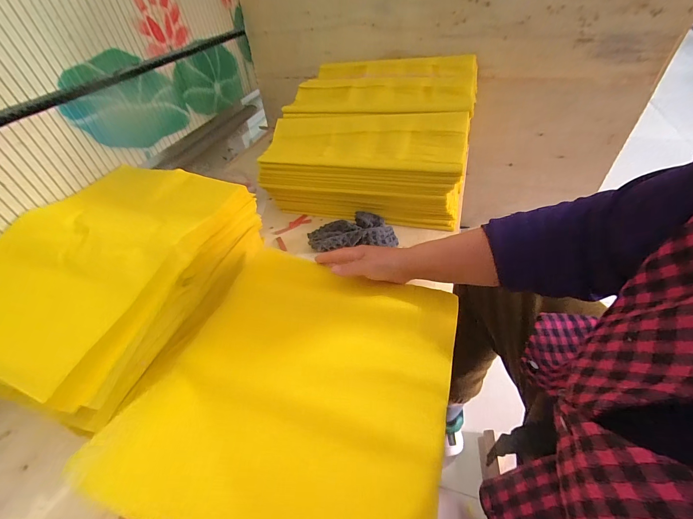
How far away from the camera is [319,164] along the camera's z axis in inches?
21.20

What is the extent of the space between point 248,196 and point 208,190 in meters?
0.063

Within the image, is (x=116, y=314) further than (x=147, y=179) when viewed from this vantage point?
No

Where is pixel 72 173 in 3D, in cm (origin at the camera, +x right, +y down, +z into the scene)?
(-45.8, -14.4, 51.1)

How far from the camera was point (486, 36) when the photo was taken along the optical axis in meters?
0.723

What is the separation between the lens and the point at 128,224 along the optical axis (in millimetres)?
437

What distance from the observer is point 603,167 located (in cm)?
81.7

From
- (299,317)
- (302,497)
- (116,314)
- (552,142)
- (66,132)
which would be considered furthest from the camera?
(552,142)

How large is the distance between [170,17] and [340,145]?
47.6 centimetres

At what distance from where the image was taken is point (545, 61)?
715 millimetres

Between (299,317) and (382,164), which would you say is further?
(382,164)

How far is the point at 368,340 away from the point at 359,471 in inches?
5.51

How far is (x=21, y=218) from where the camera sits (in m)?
0.454

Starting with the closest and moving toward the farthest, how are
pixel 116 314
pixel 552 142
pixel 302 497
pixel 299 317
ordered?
pixel 302 497 < pixel 116 314 < pixel 299 317 < pixel 552 142

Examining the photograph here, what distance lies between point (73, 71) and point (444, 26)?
2.510 ft

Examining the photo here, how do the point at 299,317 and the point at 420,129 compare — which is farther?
the point at 420,129

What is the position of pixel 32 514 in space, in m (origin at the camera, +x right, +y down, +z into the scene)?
(-0.339, 0.275, 0.329)

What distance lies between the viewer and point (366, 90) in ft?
2.101

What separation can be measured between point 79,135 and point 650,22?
1124 mm

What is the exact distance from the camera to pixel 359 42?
822mm

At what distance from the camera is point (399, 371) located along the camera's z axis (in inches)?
14.26

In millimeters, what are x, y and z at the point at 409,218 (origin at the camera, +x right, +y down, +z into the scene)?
(122, -81, 595)

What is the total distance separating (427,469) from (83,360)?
0.358 metres
